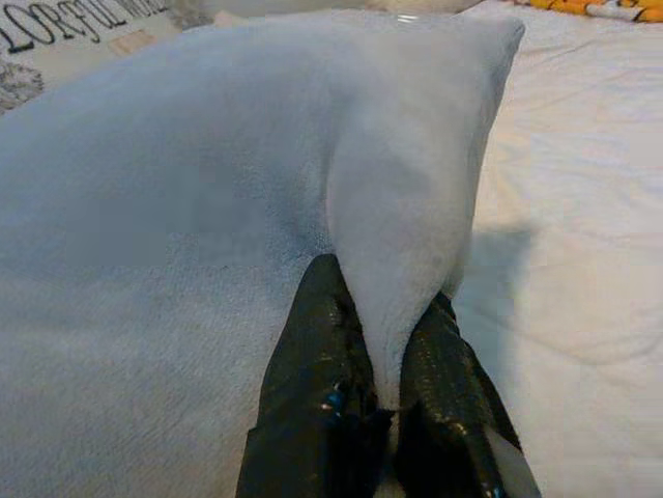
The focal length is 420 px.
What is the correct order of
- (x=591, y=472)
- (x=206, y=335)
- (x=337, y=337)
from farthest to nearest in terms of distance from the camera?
1. (x=591, y=472)
2. (x=206, y=335)
3. (x=337, y=337)

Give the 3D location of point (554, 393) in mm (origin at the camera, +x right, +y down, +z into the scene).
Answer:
(139, 91, 263)

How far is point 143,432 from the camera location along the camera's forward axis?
0.078m

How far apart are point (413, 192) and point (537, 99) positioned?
2.094 ft

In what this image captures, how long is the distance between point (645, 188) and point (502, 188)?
0.401 ft

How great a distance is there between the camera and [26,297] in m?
0.098

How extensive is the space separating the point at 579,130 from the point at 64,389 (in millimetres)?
570

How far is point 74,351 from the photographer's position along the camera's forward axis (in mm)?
89

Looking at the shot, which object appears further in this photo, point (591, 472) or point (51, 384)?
point (591, 472)

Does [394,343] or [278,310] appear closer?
[394,343]

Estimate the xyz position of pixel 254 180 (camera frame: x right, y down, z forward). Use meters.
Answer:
(-0.020, -0.017, 0.110)

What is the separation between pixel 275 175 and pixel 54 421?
0.228 feet

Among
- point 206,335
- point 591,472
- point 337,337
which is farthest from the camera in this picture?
point 591,472

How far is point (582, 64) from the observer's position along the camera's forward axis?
676mm

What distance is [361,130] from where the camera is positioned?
10.3 cm

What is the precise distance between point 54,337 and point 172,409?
0.033 metres

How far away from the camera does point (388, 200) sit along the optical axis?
0.083m

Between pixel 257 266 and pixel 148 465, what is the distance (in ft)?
0.151

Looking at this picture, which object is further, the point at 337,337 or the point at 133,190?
the point at 133,190

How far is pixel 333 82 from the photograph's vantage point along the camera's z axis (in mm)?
117

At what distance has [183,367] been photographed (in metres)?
0.087

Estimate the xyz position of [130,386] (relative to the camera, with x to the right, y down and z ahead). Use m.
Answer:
(-0.040, 0.028, 0.084)

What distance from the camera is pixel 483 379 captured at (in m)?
0.062
